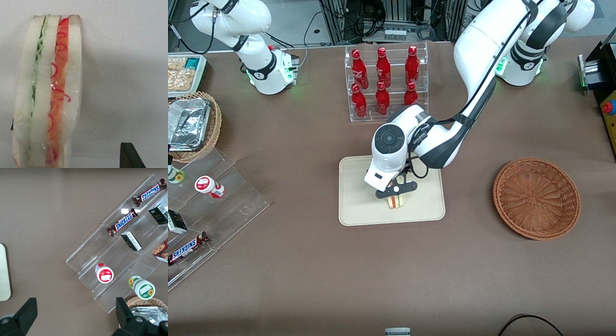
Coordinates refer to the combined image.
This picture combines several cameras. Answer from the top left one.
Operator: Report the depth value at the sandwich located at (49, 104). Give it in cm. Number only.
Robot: 17.7
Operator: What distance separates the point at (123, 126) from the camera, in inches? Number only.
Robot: 10.5
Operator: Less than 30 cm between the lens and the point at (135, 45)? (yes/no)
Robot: Yes.
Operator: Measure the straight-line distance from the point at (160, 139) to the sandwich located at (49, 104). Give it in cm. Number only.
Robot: 15.7
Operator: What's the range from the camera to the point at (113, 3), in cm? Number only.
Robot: 22.5
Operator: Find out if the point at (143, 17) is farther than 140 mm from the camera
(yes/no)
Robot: Yes.
